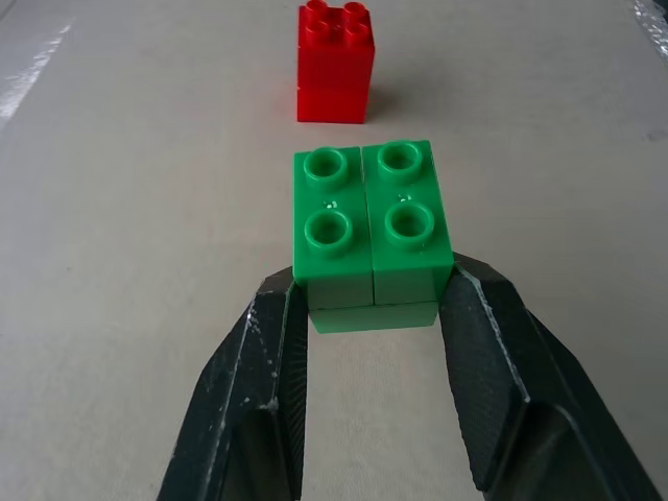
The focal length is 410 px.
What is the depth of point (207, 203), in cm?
15.1
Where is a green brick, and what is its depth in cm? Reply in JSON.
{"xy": [330, 227], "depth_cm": 9.1}
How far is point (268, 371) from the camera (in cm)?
6.3
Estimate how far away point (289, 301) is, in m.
0.079
